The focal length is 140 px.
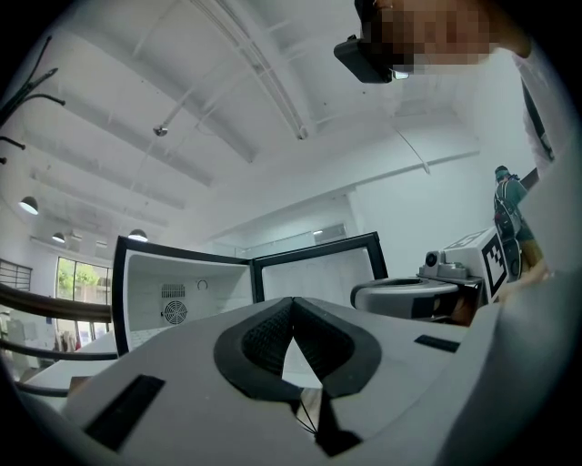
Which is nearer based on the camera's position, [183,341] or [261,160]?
[183,341]

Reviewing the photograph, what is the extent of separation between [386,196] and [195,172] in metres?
4.204

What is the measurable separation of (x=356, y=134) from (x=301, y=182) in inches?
63.07

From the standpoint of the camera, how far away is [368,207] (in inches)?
85.79

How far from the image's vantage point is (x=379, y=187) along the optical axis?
2.137m

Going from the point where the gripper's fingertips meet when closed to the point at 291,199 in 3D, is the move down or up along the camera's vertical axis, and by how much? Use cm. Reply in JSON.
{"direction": "up", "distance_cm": 71.2}

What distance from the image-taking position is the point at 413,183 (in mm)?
1878

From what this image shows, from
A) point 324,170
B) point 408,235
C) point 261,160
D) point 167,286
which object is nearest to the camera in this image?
point 167,286

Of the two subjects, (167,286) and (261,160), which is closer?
(167,286)

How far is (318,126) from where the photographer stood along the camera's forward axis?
103.59 inches

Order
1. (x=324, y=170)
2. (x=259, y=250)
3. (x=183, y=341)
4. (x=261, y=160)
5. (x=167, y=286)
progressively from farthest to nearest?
(x=259, y=250) → (x=261, y=160) → (x=324, y=170) → (x=167, y=286) → (x=183, y=341)

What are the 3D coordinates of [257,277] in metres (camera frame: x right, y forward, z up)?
(-0.147, 0.567, -0.193)

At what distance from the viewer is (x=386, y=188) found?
6.819 feet

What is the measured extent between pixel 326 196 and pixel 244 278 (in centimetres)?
238.1

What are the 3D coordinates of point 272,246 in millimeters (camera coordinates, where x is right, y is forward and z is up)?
(-560, 3872, -394)

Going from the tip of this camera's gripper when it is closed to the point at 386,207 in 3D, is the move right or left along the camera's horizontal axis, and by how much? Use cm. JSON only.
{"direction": "right", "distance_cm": 160.4}

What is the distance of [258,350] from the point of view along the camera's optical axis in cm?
6.3

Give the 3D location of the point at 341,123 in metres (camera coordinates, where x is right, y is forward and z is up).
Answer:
(1.116, 2.525, 2.468)

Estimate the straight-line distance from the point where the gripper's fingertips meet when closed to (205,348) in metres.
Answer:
0.082

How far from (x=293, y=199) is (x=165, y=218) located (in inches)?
154.55

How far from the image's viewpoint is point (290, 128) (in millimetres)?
2486

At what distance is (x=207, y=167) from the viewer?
2929 millimetres

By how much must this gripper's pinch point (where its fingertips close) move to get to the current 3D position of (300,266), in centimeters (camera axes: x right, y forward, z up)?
(2.6, 42.3, -8.1)

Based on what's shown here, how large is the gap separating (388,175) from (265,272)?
105.06 inches

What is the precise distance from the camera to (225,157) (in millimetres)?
2832

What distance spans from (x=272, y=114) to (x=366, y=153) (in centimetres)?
202.1

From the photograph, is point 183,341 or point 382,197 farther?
point 382,197
